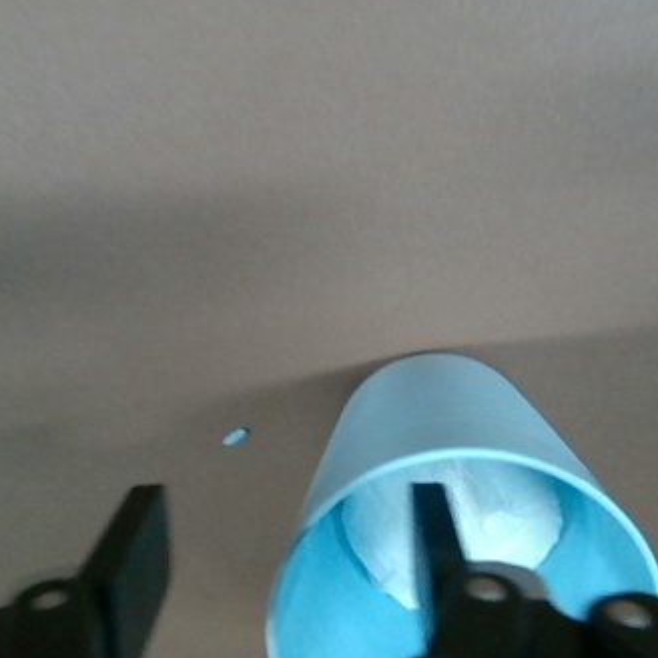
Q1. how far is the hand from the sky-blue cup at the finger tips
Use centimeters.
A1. 4 centimetres

